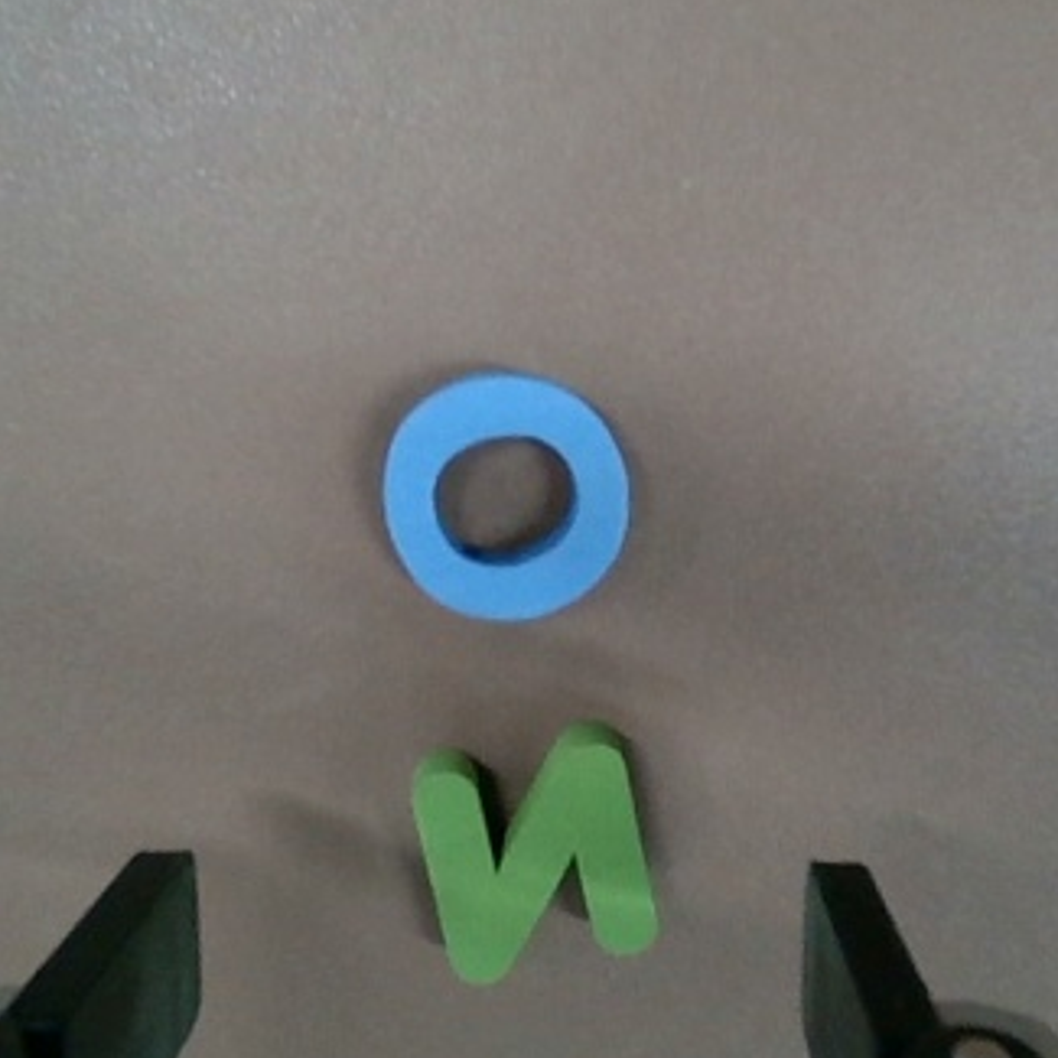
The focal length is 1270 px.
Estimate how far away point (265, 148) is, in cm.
16.7
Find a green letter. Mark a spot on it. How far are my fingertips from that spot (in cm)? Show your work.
Where the fingertips would meet: pixel (500, 940), depth ~ 16.4 cm
Green letter: pixel (574, 821), depth ~ 17.5 cm
Ahead = object depth - fingertip depth = 17.5 - 16.4 = 1.1 cm
Right of the fingertips ~ 1.0 cm
Down from the fingertips ~ -1.3 cm
Total distance = sqrt(ahead**2 + right**2 + down**2) = sqrt(1.1**2 + 1.0**2 + (-1.3)**2) = 2.0 cm
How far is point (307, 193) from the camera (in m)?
0.168
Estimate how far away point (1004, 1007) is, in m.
0.192
